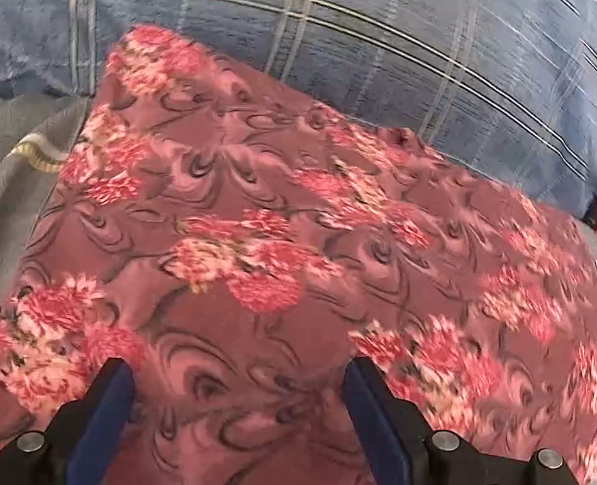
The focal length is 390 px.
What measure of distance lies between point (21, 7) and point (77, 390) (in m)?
0.25

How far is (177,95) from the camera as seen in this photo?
6.87 inches

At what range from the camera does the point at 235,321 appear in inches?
4.77

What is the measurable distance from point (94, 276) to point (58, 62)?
19.7 cm

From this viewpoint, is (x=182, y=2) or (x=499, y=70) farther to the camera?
(x=499, y=70)

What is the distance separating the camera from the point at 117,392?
3.41 inches

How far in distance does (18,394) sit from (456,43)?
0.37 meters

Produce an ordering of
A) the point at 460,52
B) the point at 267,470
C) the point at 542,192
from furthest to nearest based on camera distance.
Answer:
1. the point at 542,192
2. the point at 460,52
3. the point at 267,470

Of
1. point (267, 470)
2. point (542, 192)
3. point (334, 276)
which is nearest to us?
point (267, 470)

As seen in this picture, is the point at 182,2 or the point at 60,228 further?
the point at 182,2

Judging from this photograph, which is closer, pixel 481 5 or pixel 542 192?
pixel 481 5

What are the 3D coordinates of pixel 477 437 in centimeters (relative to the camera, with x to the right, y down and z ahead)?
(7.5, 7.6, 13.1)

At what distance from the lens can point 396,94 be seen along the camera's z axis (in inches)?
11.72

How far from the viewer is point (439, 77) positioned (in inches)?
11.72

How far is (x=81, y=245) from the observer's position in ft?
0.38

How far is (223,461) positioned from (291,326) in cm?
4.9

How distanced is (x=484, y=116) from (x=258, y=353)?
0.33 meters

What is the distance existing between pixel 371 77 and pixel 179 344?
254 millimetres

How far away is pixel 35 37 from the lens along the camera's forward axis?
0.637 feet

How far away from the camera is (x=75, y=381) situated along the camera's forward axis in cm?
9.3

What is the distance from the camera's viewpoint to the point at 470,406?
0.14 meters

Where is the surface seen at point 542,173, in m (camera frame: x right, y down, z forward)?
(0.295, -0.085, 0.396)

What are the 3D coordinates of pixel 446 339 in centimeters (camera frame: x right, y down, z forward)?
(6.2, 3.8, 14.9)
